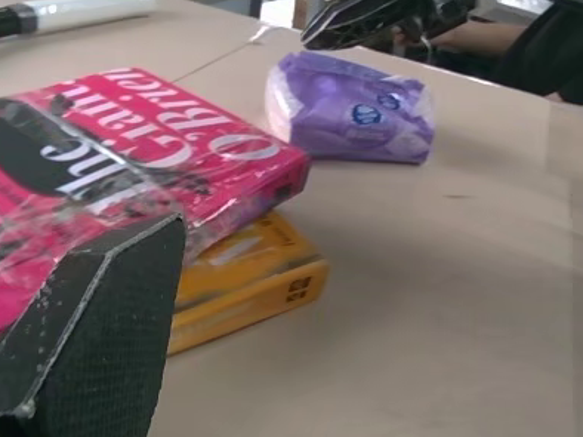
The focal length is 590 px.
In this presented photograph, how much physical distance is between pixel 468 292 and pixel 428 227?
0.06 meters

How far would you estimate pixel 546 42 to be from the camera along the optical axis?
34.23 inches

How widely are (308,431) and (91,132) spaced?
18.6cm

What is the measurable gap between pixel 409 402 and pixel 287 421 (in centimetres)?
5.4

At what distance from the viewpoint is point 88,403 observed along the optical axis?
2.66 inches

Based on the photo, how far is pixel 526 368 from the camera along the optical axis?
275 millimetres

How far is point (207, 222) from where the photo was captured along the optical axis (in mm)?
270

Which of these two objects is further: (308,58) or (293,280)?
(308,58)

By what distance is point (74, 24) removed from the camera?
0.56 metres

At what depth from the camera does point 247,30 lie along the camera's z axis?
0.65 m

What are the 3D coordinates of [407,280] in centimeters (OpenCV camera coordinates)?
(6.4, 3.4, 32.0)

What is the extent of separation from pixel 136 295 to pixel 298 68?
1.239 ft

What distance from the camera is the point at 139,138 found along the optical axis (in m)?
0.31

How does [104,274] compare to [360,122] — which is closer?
[104,274]

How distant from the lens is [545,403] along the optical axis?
25.8cm

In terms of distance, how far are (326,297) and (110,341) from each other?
0.769 ft

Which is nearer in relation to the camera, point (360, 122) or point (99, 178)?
point (99, 178)

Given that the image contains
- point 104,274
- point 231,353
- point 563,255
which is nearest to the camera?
point 104,274

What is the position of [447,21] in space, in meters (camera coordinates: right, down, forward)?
(0.087, -0.110, 0.315)

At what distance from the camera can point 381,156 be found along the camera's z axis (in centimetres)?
43.7

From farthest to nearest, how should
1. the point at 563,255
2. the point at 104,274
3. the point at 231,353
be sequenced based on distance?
1. the point at 563,255
2. the point at 231,353
3. the point at 104,274

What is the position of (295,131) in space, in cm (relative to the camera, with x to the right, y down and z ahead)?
(0.3, -6.2, 41.5)

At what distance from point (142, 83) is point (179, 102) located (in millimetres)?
33
